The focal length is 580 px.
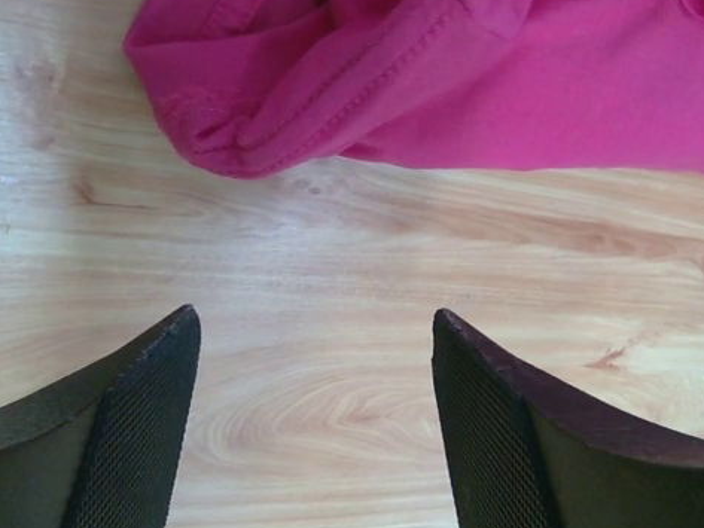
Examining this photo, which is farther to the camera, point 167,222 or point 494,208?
point 494,208

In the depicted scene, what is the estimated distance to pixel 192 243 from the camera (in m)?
0.19

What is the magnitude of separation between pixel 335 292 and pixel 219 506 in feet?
0.34

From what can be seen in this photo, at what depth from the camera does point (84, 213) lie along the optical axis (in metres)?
0.18

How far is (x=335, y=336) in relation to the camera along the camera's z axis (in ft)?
0.76

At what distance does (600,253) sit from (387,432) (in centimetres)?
12.7

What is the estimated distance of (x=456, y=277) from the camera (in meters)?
0.24

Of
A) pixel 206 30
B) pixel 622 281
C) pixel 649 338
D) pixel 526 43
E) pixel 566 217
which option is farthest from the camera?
pixel 649 338

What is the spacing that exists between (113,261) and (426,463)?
17.6cm

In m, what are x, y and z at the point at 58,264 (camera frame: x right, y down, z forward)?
(-0.093, 0.000, 0.179)

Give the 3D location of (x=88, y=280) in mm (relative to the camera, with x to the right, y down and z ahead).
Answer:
(-86, 5, 184)

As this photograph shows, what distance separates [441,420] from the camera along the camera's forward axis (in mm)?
140

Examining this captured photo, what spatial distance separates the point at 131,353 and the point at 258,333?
0.363 feet

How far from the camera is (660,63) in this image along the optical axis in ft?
0.68

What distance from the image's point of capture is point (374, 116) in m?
0.15

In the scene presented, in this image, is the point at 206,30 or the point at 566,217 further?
the point at 566,217

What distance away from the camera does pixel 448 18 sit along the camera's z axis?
137 millimetres

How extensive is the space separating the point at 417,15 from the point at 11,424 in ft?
0.39

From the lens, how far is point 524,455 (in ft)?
0.28

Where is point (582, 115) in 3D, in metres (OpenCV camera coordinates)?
(0.079, -0.051, 0.201)

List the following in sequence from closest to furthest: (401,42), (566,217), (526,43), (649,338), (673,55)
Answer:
(401,42) < (526,43) < (673,55) < (566,217) < (649,338)

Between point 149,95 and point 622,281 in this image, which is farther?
point 622,281

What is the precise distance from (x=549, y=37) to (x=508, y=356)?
4.93 inches
